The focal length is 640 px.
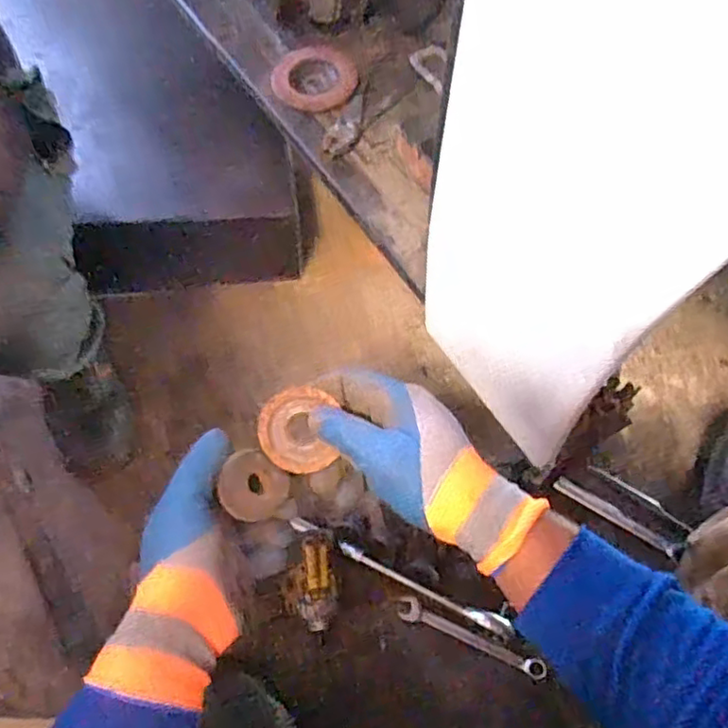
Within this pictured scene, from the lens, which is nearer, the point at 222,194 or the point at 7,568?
the point at 7,568

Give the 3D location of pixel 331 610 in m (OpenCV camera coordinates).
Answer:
(-0.040, 0.295, 0.735)

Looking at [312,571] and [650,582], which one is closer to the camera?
[650,582]

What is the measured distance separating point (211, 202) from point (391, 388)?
0.643m

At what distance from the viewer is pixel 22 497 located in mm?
818

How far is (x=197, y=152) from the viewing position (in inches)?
37.67

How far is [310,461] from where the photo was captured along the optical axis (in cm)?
42.2

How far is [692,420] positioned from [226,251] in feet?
2.377

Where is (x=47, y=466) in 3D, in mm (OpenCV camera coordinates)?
(-420, 138, 832)

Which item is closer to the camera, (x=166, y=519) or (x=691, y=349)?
(x=166, y=519)

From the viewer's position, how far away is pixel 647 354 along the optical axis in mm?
983

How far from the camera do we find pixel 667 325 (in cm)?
100.6

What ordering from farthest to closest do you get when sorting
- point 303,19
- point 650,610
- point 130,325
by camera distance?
point 130,325 → point 303,19 → point 650,610

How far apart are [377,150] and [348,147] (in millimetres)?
36

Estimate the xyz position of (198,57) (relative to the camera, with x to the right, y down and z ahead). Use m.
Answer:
(-0.255, -0.463, 1.024)

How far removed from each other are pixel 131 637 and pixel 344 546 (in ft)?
1.521

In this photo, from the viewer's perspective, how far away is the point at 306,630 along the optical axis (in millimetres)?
752

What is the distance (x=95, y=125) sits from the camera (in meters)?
0.957

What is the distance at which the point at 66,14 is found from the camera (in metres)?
1.045

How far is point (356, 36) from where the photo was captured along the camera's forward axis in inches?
29.40

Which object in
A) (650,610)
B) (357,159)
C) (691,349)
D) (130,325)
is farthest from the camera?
(691,349)

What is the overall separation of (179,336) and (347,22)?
459mm

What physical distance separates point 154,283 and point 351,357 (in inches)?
12.04
